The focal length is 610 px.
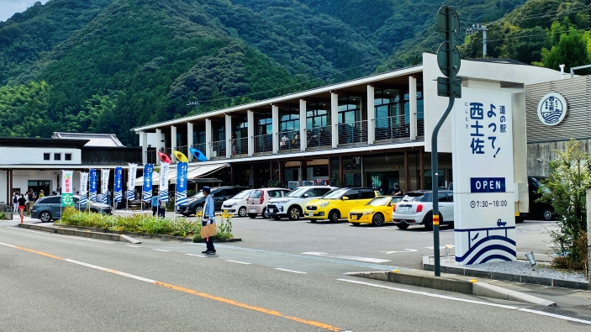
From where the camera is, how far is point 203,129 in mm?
55172

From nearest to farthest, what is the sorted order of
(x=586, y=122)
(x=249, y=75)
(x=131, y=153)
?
(x=586, y=122) < (x=131, y=153) < (x=249, y=75)

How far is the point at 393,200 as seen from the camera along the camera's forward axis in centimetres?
2622

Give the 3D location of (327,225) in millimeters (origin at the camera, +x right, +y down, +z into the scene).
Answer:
(1410, 2635, 26873)

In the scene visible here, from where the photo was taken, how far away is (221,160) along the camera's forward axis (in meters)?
48.6

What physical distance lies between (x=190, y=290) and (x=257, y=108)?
118 feet

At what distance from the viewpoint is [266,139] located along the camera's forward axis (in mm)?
46418

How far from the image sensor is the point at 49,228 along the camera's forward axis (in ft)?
92.4

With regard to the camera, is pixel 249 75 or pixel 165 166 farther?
pixel 249 75

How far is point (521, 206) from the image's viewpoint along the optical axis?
527 inches

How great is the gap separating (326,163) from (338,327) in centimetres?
3448

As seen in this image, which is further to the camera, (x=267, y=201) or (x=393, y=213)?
(x=267, y=201)

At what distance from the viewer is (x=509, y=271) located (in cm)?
1127

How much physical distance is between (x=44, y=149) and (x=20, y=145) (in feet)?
7.07

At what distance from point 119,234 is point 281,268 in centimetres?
1163

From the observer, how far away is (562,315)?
8220 millimetres

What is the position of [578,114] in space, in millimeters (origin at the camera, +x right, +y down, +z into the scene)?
(13748, -2489, 29766)

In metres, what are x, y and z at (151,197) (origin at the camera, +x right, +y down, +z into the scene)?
(-7.39, 1.64, 31.14)

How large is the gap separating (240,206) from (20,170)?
30.5 meters

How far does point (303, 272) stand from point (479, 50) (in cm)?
5812

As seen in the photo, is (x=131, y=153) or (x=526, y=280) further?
(x=131, y=153)

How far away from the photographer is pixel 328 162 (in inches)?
1612

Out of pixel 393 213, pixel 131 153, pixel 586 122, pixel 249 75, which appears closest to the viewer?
pixel 393 213
